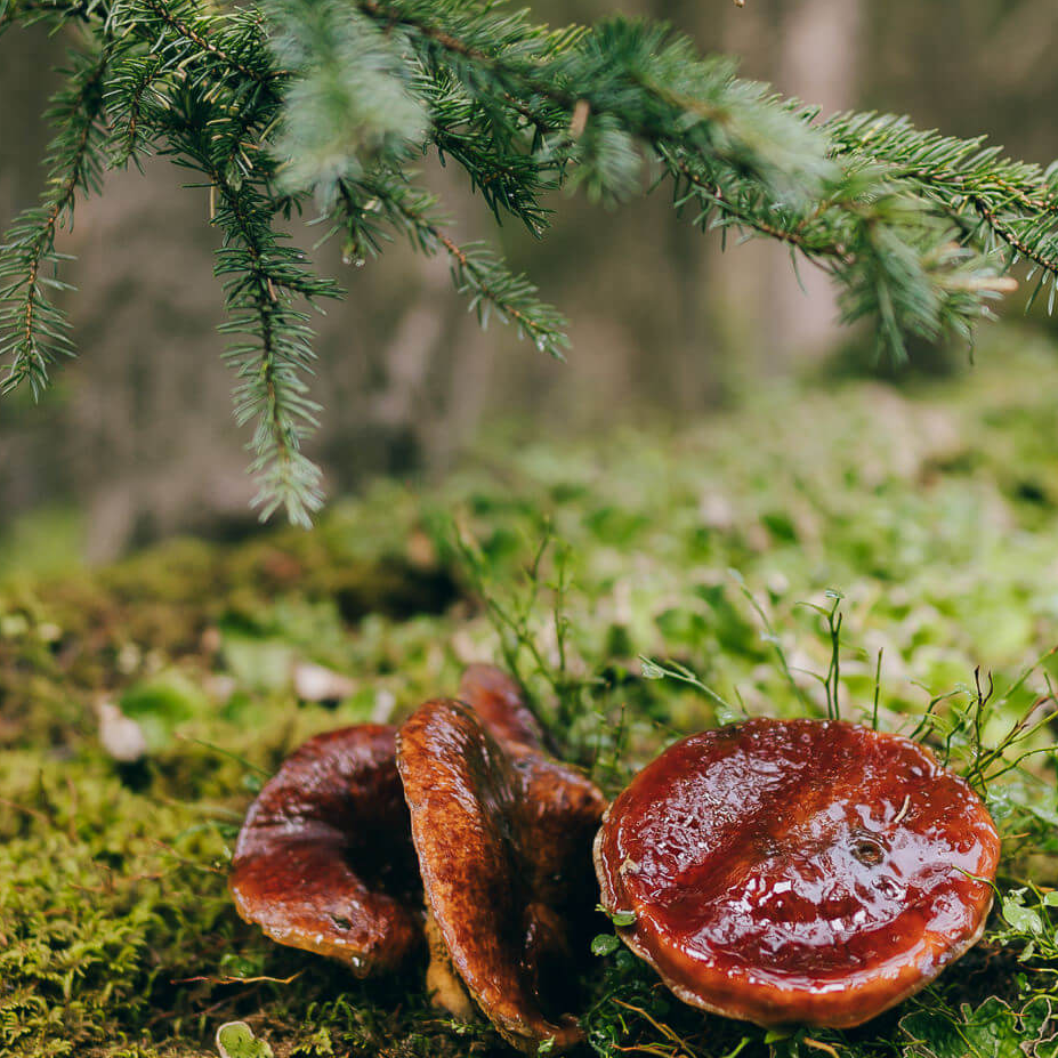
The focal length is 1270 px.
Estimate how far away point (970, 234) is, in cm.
23.4
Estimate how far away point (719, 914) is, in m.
0.23
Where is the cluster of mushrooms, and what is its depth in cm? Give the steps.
Location: (669, 856)
Opposite edges: (237, 844), (991, 879)
Size in the image = sqrt((991 - 237)^2 + (879 - 844)^2) = 755 px
Actual size ≈ 14.6 cm
Distance = focal length * actual size / size in the image = 1270 * 14.6 / 755 = 24.6 cm
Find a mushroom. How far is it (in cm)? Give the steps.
Location: (799, 871)
Opposite edges: (596, 863), (991, 874)
Size in the image = sqrt((991 - 596)^2 + (874 - 863)^2) = 395 px
Actual size ≈ 7.2 cm
Distance = focal length * actual size / size in the image = 1270 * 7.2 / 395 = 23.1 cm
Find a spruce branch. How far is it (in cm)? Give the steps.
Location: (35, 239)
Opposite edges: (9, 388), (89, 58)
Size in the image = sqrt((89 - 9)^2 + (388 - 58)^2) = 340 px
Actual size ≈ 6.4 cm
Distance = focal length * actual size / size in the image = 1270 * 6.4 / 340 = 23.9 cm
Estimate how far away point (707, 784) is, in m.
0.25
